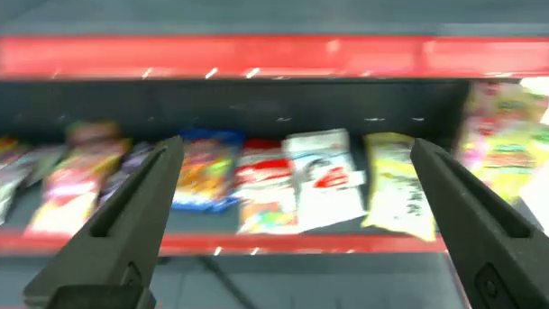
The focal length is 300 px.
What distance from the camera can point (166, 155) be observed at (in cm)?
11.2

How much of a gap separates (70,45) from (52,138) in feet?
2.117

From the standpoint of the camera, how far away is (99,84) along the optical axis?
27.41 inches

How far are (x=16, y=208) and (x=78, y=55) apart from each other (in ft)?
1.861

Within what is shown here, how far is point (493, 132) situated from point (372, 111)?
259 millimetres

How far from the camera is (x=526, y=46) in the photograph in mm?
298

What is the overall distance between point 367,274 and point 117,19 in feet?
3.060

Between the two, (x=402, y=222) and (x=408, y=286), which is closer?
(x=402, y=222)

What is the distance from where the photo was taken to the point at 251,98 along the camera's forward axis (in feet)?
2.353

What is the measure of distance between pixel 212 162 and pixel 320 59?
0.447 metres

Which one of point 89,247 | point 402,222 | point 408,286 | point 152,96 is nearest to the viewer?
point 89,247

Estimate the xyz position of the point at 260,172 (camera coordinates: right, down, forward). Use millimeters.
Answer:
(-30, 41, 656)

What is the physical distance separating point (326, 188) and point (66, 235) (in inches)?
21.80

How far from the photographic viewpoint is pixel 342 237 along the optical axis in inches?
23.66

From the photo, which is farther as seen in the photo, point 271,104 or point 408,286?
point 408,286

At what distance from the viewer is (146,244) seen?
89mm

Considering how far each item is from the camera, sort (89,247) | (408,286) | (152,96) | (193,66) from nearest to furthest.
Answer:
(89,247) → (193,66) → (152,96) → (408,286)

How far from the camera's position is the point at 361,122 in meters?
0.765

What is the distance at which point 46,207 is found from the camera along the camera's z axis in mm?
640

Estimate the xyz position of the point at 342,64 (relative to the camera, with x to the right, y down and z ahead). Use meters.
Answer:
(0.070, -0.093, 0.307)

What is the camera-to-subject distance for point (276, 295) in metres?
0.892

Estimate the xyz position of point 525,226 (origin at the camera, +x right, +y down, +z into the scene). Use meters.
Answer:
(0.069, 0.020, 0.080)
